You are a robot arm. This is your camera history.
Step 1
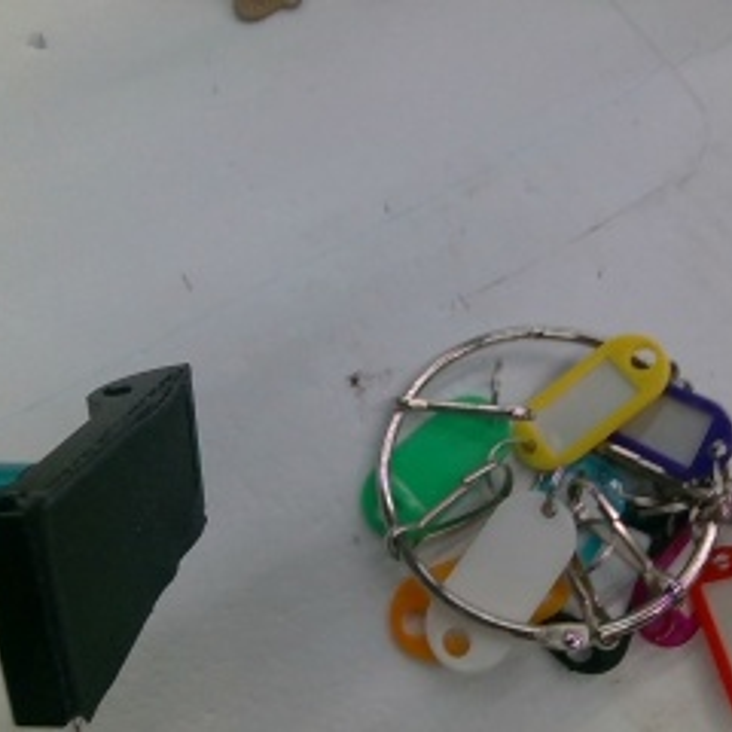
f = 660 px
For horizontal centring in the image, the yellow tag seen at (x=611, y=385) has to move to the left.
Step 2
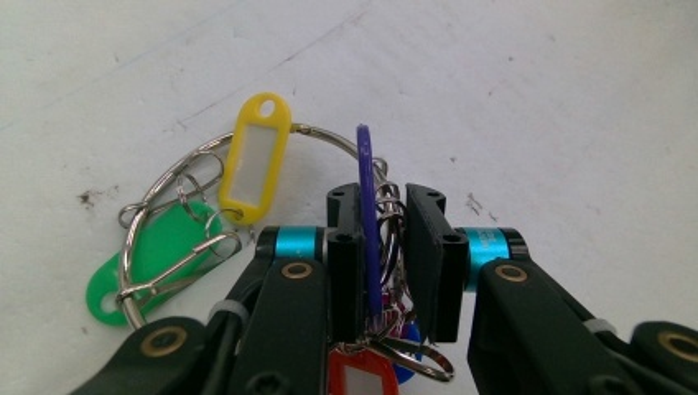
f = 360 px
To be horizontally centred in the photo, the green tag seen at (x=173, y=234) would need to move right.
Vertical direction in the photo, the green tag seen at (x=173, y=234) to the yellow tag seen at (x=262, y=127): up.
